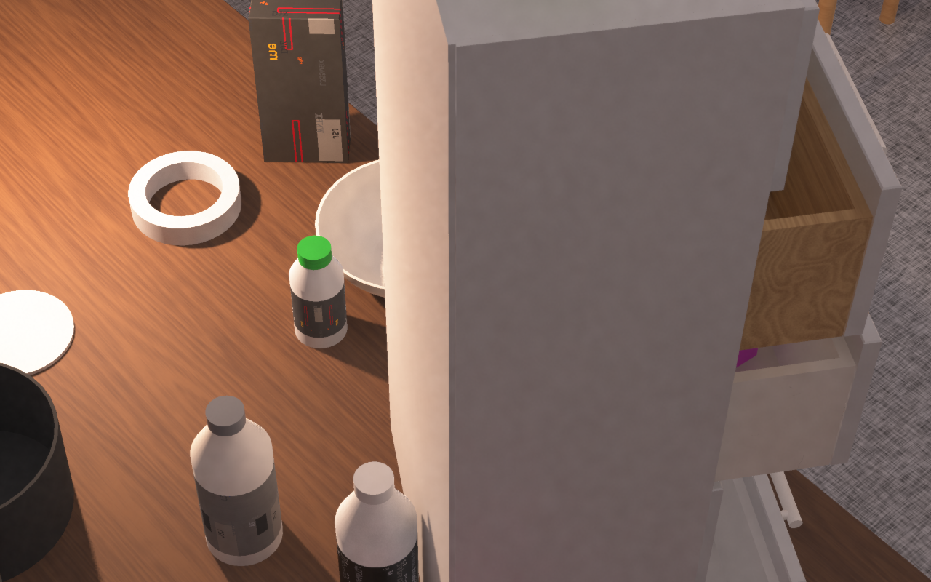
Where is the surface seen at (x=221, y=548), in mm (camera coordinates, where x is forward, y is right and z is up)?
(1415, -200, -212)

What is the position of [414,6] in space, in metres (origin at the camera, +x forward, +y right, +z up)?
(0.933, -0.027, 0.154)

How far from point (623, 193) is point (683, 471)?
26.9 centimetres

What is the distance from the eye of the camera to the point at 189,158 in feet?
5.64

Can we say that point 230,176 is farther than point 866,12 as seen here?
No

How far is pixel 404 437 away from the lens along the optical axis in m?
1.39

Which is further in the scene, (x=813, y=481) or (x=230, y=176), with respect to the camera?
(x=813, y=481)

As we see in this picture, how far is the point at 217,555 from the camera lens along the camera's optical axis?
1428 mm

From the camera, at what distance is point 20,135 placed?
1776 mm

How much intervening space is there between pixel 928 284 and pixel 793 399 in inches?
68.34

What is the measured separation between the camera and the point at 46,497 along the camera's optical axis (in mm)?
1394

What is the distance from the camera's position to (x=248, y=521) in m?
1.38

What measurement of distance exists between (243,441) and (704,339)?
1.494ft

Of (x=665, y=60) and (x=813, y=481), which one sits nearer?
(x=665, y=60)

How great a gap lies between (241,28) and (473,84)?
1.10 metres

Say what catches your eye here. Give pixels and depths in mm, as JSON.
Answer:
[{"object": "bottle", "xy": [377, 529], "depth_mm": 1282}]

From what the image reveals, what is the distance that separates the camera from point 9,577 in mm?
1415

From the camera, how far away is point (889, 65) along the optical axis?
3106mm
